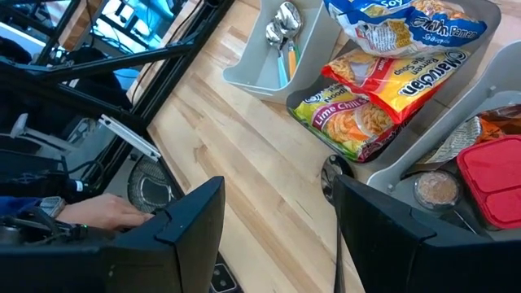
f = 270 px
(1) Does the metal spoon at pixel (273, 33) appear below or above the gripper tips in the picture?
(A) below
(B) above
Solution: B
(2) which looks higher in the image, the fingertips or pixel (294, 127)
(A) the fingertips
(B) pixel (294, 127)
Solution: B
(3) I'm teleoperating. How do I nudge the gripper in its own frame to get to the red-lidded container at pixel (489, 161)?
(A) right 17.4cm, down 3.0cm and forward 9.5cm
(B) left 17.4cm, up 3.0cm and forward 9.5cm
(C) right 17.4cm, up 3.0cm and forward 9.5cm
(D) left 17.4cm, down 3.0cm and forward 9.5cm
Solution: A
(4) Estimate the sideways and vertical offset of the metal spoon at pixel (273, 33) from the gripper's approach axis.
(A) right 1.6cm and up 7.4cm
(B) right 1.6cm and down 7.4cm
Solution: A
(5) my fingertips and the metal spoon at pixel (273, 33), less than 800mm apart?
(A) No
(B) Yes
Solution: B
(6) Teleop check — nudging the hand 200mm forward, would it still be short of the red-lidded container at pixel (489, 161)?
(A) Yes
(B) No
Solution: B
